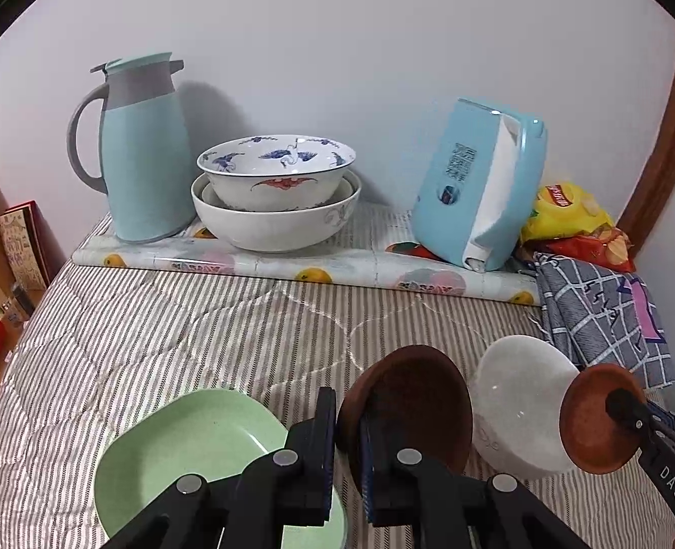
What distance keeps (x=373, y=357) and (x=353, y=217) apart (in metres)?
0.224

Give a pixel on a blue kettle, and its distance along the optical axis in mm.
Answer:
(147,168), 302 mm

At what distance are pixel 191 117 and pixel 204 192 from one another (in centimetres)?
16.7

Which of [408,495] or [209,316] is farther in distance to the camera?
[209,316]

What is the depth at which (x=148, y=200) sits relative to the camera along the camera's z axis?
32.4cm

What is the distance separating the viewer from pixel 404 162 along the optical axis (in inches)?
17.31

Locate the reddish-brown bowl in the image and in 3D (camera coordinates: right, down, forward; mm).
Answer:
(596,427), at (163, 87, 124)

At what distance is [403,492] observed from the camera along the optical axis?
6.3 centimetres

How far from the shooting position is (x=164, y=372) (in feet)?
0.759

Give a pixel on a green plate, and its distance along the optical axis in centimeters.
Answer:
[188,452], 16.6 centimeters

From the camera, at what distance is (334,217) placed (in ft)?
1.002

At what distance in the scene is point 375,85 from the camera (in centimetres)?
36.6

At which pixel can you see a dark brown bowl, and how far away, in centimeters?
(415, 401), 12.6 centimeters

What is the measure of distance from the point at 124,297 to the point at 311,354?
8.71 inches

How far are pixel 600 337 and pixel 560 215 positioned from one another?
207mm

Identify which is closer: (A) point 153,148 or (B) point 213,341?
(B) point 213,341

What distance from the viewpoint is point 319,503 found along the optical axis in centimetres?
5.9

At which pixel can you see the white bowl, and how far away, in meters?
(521, 406), 0.227 meters

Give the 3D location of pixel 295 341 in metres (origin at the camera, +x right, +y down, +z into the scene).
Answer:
(-0.038, 0.060, 0.272)

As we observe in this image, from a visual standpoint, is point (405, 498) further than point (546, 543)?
Yes

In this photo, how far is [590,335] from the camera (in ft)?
0.791

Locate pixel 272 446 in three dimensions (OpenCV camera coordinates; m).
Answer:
(-0.042, 0.108, 0.173)
